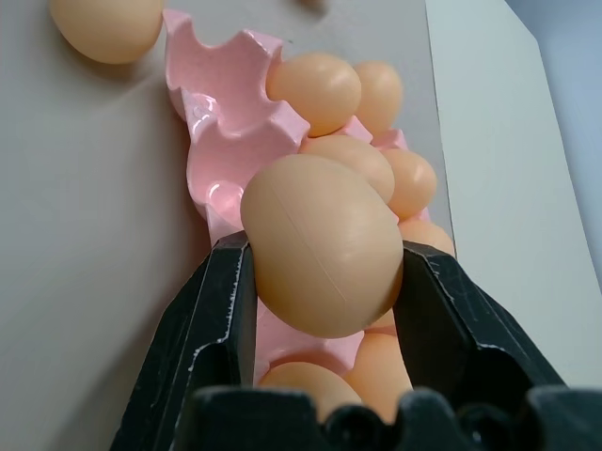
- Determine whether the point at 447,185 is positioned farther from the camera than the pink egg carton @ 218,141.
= Yes
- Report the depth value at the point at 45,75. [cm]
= 13.0
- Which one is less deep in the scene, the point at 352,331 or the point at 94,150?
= point at 352,331
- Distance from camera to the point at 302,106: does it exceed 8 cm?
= Yes
